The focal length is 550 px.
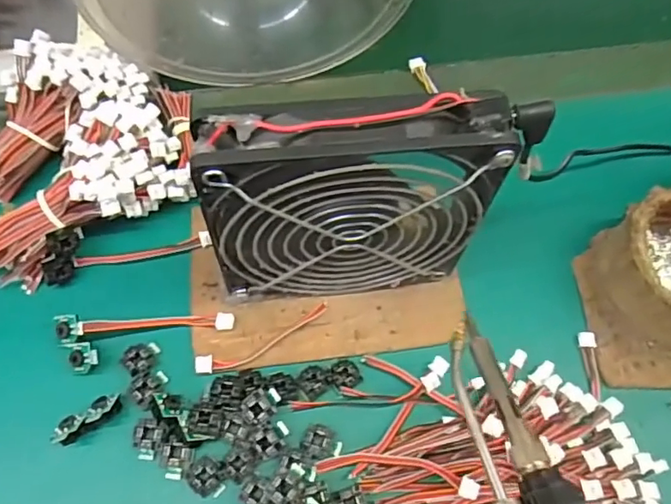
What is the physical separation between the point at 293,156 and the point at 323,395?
0.132 m

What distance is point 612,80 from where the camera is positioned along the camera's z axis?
38.3cm

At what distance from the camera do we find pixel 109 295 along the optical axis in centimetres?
30.6

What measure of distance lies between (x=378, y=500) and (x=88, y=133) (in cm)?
23.5

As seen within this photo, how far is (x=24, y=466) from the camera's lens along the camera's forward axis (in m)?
0.259

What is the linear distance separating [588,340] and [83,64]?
313mm

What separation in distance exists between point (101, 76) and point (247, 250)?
0.499ft

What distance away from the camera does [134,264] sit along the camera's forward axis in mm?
311

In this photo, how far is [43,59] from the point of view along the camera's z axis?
0.962 ft

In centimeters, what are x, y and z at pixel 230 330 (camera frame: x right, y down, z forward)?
(-5.4, 4.0, 28.2)

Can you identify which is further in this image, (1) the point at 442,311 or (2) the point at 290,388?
(1) the point at 442,311

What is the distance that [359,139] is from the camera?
194 mm

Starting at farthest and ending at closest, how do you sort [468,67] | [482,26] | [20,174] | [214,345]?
[482,26] > [468,67] > [20,174] > [214,345]

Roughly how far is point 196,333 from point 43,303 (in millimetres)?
86

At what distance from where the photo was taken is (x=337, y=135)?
0.193 meters

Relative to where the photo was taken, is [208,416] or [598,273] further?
[598,273]

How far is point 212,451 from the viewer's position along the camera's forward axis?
0.840ft

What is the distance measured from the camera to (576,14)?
42.5 cm

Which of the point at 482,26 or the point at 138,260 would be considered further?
the point at 482,26

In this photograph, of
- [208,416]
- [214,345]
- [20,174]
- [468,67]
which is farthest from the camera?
[468,67]

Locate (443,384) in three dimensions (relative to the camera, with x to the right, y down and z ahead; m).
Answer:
(0.053, 0.066, 0.271)

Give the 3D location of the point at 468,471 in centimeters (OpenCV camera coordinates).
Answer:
(5.9, 9.7, 24.3)

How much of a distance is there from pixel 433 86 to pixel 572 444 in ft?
0.761
